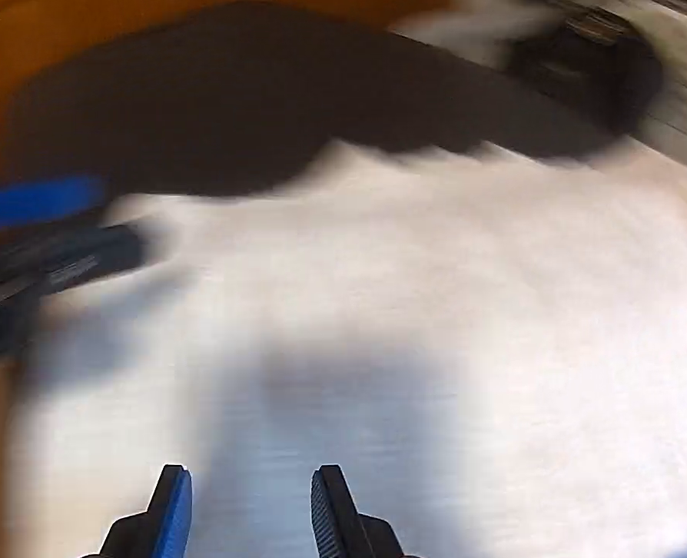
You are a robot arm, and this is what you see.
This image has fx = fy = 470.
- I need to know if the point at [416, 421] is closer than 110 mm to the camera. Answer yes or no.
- No.
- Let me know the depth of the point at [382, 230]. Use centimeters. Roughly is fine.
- Around 27 cm.
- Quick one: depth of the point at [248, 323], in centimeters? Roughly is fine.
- Around 22 cm.
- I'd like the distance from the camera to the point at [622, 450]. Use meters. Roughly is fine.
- Around 0.17 m.
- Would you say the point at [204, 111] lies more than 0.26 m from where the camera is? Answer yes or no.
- Yes.
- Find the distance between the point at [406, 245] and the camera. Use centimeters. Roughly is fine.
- Around 26 cm.
